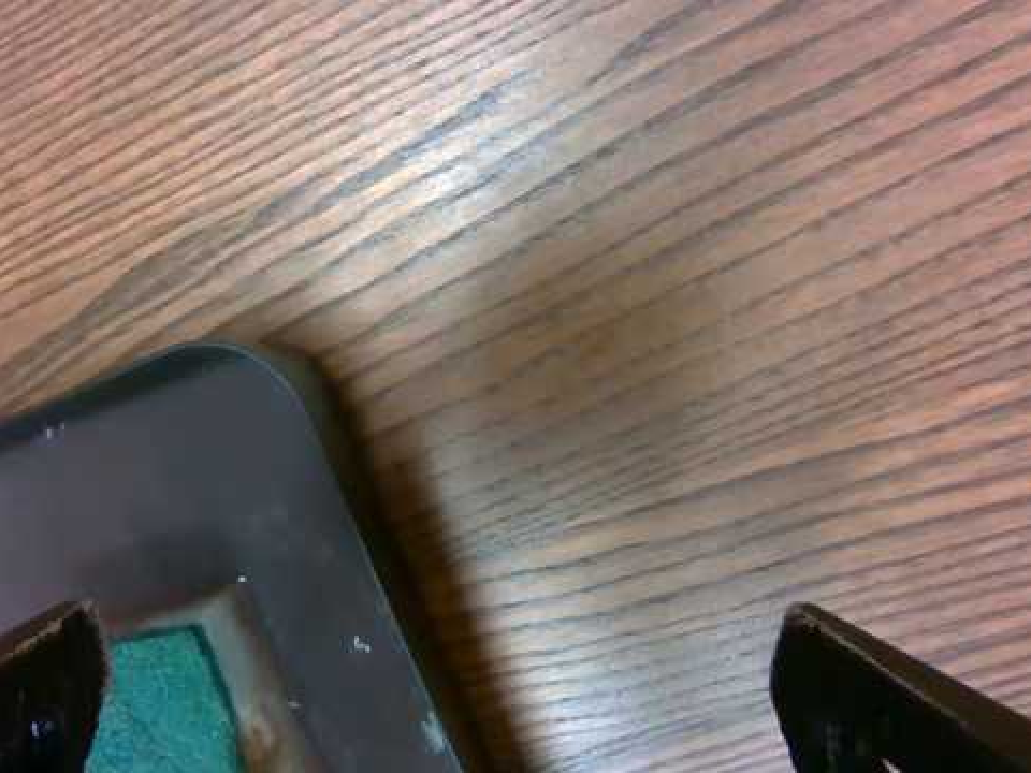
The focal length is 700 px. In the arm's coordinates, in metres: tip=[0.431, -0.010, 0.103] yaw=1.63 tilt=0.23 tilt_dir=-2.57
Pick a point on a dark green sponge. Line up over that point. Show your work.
Dark green sponge: at (168, 722)
Spot straight below the gripper: (481, 420)
Offset right in the picture ≈ -0.086 m
Offset up in the picture ≈ -0.085 m
Picture right, in the arm's axes = (cos(yaw), sin(yaw)) = (cos(1.63), sin(1.63)) = (-0.059, 0.998)
Picture up, in the arm's axes = (-sin(yaw), cos(yaw)) = (-0.998, -0.059)
Move = offset right × picture right + offset up × picture up = -0.086 × (-0.059, 0.998) + (-0.085) × (-0.998, -0.059) = (0.090, -0.081) m
New position = tip + move = (0.431, -0.010) + (0.090, -0.081) = (0.521, -0.091) m
Length of the move = √(0.090² + (-0.081)²) = 0.121 m
Already lined up (within 0.02 m)? 0.121 ≥ 0.02, so no
